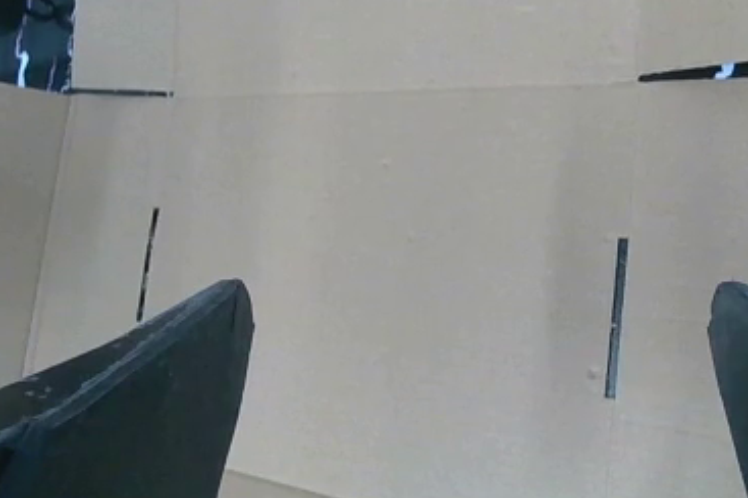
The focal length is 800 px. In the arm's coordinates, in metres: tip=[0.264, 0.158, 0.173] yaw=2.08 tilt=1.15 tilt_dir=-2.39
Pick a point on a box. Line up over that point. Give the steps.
Box: pixel (386, 119)
Going straight down, the gripper lands at: (692, 332)
Offset right in the image ≈ -0.129 m
Offset up in the image ≈ 0.099 m
Image right, in the arm's axes = (cos(yaw), sin(yaw)) = (cos(2.08), sin(2.08)) = (-0.487, 0.873)
Image up, in the arm's axes = (-sin(yaw), cos(yaw)) = (-0.873, -0.487)
Move = offset right * image right + offset up * image up = -0.129 * (-0.487, 0.873) + 0.099 * (-0.873, -0.487) = (-0.024, -0.161) m
Target = tip + move = (0.264, 0.158) + (-0.024, -0.161) = (0.240, -0.003) m
Distance to move = sqrt((-0.024)^2 + (-0.161)^2) = 0.163 m
Lined up already (within 0.02 m)? 0.163 >= 0.02, so no
